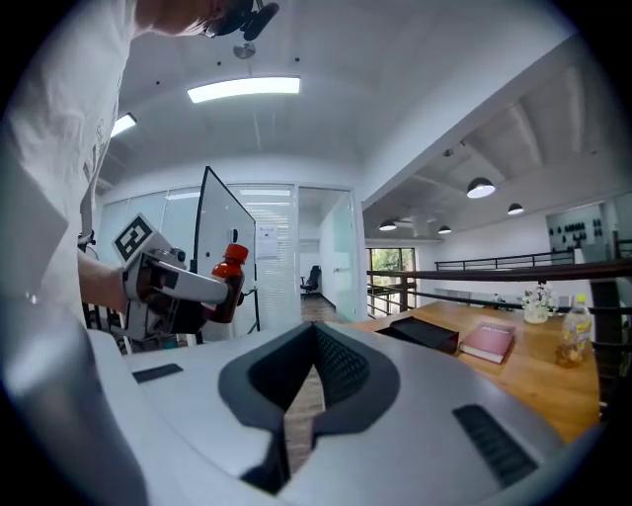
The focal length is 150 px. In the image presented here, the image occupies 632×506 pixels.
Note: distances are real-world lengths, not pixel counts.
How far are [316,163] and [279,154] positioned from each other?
2.177 ft

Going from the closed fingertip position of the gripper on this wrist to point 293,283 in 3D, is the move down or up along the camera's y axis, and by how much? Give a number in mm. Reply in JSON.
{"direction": "down", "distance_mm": 418}

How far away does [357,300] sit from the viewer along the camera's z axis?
2.23 meters

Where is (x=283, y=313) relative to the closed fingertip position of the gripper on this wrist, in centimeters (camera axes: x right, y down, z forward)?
(-48.3, 86.4, 193.7)

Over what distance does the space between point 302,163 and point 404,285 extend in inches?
95.99

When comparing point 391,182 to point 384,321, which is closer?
point 384,321

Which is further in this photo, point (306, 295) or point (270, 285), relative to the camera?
point (306, 295)

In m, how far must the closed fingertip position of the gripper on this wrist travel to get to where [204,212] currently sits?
0.99

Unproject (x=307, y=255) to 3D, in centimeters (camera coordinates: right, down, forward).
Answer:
(-37.2, 17.5, 551.2)

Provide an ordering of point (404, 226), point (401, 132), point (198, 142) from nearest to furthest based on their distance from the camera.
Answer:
1. point (401, 132)
2. point (198, 142)
3. point (404, 226)

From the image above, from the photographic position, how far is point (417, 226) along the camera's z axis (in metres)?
4.72

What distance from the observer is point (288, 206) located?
222.8cm

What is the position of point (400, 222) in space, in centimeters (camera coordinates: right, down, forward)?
(302.5, -102.0, 499.3)

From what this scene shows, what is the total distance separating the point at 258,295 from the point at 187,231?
165.6 centimetres

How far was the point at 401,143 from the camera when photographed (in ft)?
4.74

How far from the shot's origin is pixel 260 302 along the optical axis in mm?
1971

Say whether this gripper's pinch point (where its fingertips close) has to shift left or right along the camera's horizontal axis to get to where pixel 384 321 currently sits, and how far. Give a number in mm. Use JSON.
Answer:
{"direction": "right", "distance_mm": 398}

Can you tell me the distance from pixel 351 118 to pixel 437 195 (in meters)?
4.49

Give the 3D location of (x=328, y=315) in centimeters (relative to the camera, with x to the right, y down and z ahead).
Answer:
(24.8, 150.3, 327.8)

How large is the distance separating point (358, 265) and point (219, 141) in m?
3.43

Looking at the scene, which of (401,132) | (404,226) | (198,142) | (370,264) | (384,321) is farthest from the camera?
(370,264)

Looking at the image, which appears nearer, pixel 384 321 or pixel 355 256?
pixel 384 321

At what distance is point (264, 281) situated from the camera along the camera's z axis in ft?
6.62

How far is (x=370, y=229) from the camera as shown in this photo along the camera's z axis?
5633 millimetres

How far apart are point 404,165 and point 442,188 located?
432.7cm

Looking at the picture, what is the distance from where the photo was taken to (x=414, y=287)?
663.8 centimetres

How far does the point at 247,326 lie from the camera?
5.947 feet
